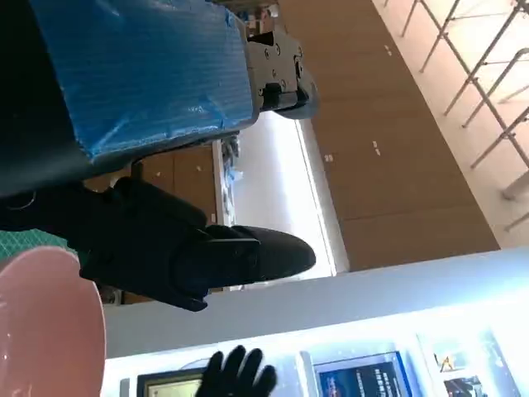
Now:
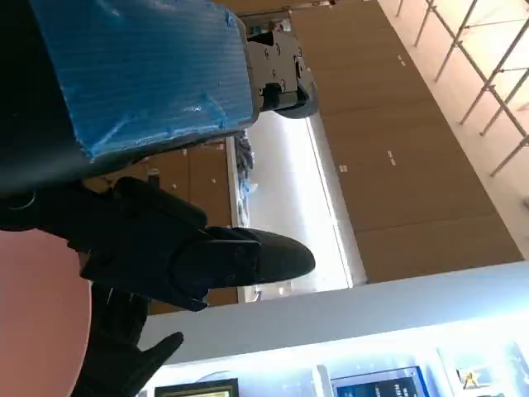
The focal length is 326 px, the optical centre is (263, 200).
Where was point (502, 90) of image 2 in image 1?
[485, 83]
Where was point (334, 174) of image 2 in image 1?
[320, 163]
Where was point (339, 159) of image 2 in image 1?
[324, 148]
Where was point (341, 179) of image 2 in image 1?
[327, 168]
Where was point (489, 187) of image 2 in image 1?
[470, 179]
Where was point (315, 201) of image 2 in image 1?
[300, 190]
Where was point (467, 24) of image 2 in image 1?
[453, 16]
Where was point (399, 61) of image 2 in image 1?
[386, 51]
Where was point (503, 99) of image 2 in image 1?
[486, 92]
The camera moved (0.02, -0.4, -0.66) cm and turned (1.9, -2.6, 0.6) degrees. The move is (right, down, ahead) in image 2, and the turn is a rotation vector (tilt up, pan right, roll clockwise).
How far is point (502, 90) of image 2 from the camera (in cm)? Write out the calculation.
In image 1: (485, 83)
Lens distortion: small
Corrected for the turn = (485, 83) rotated by (-1.9, 2.6, -0.6) degrees = (503, 89)
Shift in x = 503 - 502 = 1 px, too small to triangulate
Estimated depth ~ 254.5 cm
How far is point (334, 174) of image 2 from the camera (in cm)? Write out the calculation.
In image 1: (320, 163)
Lens distortion: small
Corrected for the turn = (320, 163) rotated by (-1.9, 2.6, -0.6) degrees = (335, 173)
Shift in x = 335 - 334 = 1 px, too small to triangulate
Estimated depth ~ 209.2 cm
